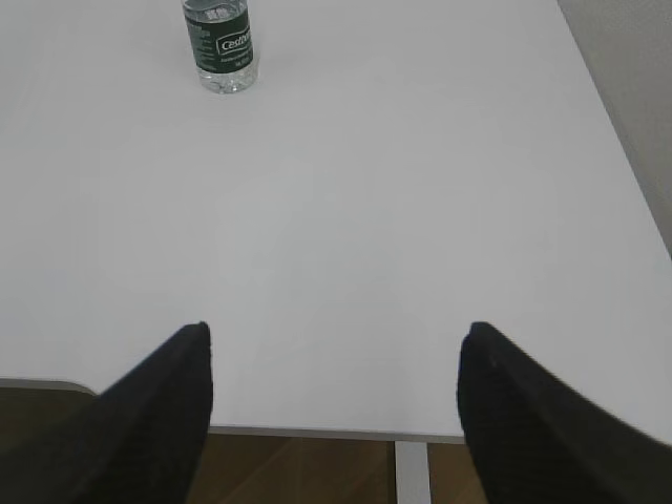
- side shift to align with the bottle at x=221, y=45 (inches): left 4
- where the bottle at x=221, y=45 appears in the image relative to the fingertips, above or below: above
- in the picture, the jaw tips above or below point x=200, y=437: above
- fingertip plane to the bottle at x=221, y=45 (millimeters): 423
